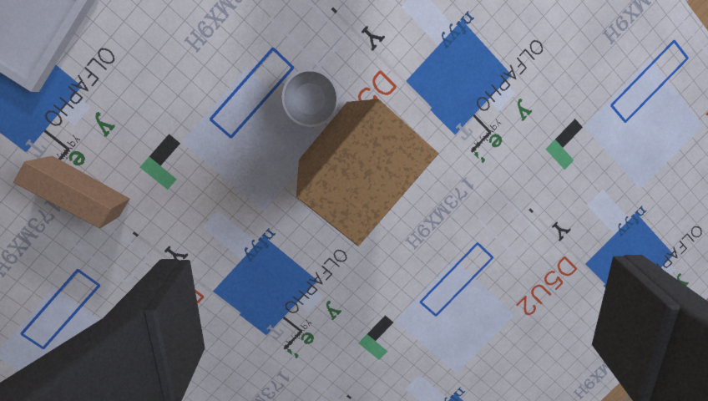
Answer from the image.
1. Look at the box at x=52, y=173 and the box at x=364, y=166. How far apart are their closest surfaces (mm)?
176
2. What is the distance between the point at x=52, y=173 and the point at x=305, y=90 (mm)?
245
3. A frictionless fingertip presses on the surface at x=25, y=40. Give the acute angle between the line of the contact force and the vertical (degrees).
0
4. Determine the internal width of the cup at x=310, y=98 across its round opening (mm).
48
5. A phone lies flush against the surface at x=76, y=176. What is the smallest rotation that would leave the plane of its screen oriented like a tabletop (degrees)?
90
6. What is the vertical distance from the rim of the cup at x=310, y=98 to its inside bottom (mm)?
40
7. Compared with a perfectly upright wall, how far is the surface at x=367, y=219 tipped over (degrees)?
90
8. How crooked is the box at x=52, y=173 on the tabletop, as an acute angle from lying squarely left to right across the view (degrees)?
33
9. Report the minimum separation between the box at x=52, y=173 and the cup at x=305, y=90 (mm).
184
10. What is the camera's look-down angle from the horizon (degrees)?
76
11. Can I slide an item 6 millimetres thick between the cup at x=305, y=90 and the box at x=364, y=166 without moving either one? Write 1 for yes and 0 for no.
0
